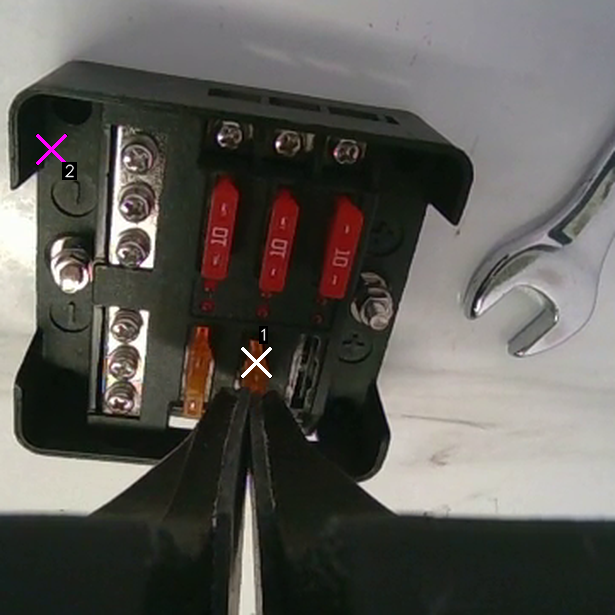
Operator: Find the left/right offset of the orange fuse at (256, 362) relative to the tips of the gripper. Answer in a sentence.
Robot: The horizontal offset in the image from the tool tip to the orange fuse at (256, 362) is 0.5 centimeters right.
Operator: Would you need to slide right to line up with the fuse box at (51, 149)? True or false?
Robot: false
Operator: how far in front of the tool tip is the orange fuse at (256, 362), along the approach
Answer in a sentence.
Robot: Measured along the approach axis, the fingertips are short of the orange fuse at (256, 362) by 1.0 centimeters.
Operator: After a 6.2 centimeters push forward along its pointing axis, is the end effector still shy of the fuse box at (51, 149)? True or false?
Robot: false
